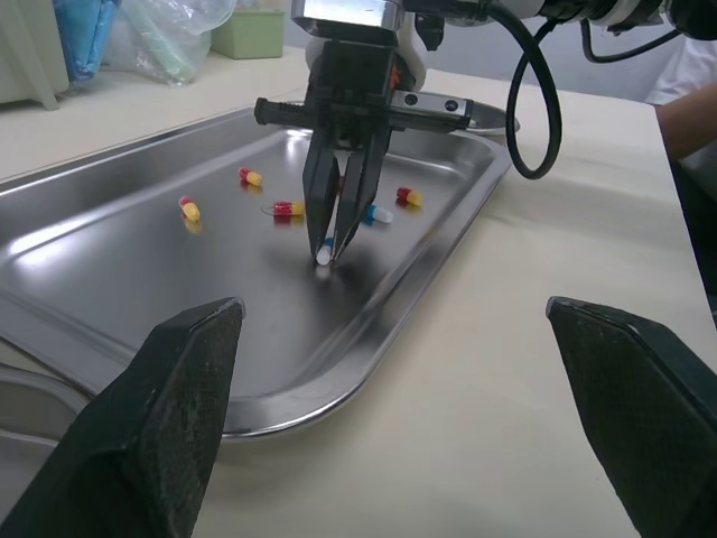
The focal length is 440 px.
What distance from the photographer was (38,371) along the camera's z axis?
123 millimetres

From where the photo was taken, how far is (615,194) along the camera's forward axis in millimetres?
317

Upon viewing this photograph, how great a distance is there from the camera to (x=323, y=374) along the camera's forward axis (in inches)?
4.83

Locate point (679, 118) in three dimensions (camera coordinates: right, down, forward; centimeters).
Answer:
(58.2, -27.4, 80.4)

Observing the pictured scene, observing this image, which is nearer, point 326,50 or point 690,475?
point 690,475

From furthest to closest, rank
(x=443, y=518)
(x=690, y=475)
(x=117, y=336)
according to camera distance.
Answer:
1. (x=117, y=336)
2. (x=443, y=518)
3. (x=690, y=475)

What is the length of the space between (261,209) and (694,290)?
23.4 centimetres

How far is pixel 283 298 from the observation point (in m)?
0.191

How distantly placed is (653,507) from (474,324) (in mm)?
116

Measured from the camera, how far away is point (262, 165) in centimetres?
31.0

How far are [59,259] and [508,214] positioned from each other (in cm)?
24.3

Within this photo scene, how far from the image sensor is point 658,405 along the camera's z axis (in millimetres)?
66

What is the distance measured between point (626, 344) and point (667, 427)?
0.047 ft

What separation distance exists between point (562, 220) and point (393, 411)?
191 mm

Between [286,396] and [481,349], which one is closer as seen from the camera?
[286,396]

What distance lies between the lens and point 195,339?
7.3cm

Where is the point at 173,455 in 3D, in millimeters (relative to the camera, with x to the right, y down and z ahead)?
(-27, 27, 62)

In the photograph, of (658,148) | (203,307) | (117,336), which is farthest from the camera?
(658,148)

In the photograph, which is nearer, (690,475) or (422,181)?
(690,475)

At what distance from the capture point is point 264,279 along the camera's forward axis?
0.200 m

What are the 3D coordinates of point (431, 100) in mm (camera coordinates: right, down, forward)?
(33, -79, 207)

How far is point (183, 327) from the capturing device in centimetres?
7.5

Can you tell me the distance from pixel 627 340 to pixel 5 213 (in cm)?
23.1
